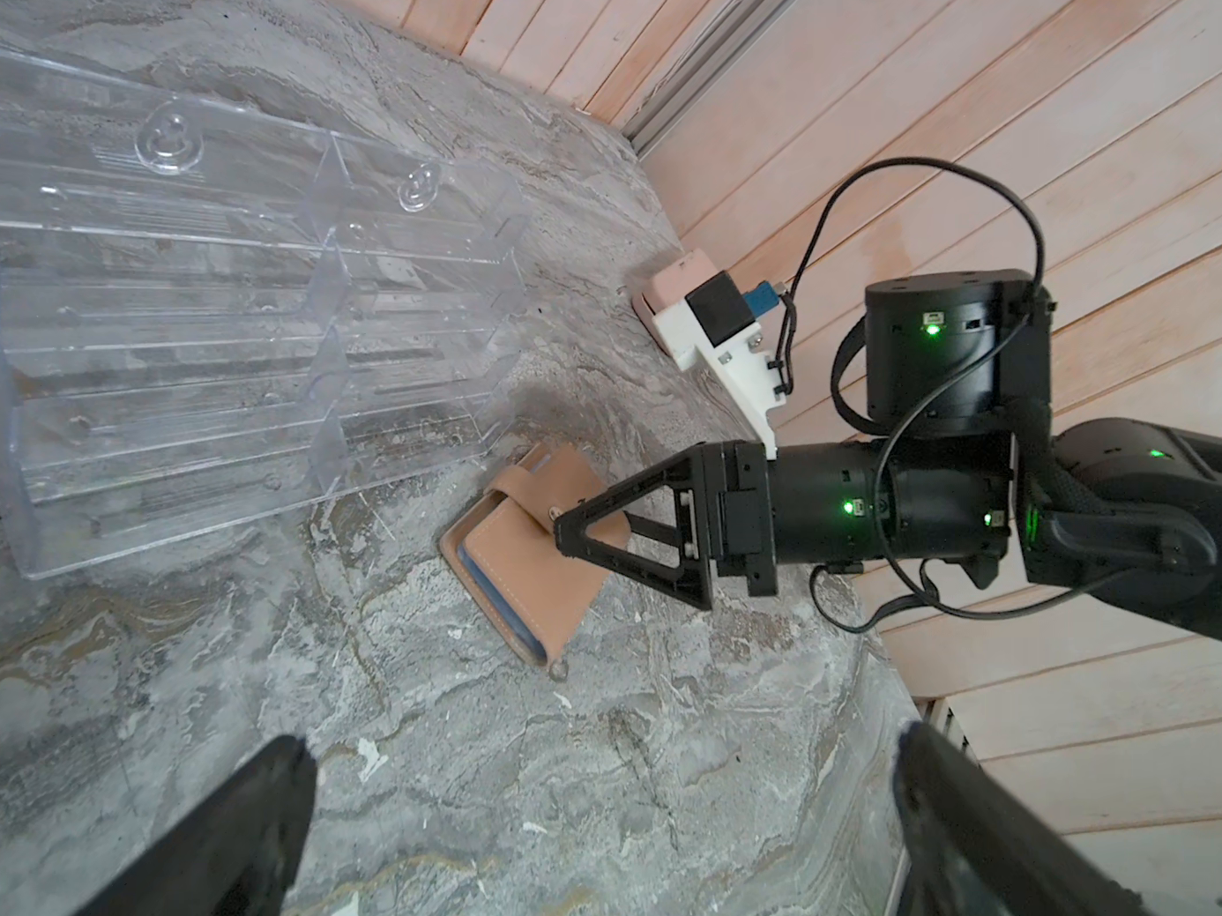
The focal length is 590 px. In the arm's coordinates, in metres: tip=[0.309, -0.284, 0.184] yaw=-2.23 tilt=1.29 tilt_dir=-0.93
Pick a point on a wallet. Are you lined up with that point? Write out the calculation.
Wallet: at (531, 590)
Spot straight below the gripper: (250, 861)
Error right in the image ≈ 0.089 m
Error up in the image ≈ 0.109 m
Image right, in the arm's axes = (cos(yaw), sin(yaw)) = (cos(-2.23), sin(-2.23)) = (-0.612, -0.790)
Image up, in the arm's axes = (-sin(yaw), cos(yaw)) = (0.790, -0.612)
Move = error right × image right + error up × image up = 0.089 × (-0.612, -0.790) + 0.109 × (0.790, -0.612) = (0.032, -0.137) m
New position = tip + move = (0.309, -0.284) + (0.032, -0.137) = (0.341, -0.421) m
Length of the move = √(0.032² + (-0.137)²) = 0.141 m
Lined up (within 0.02 m)? 0.141 ≥ 0.02, so no
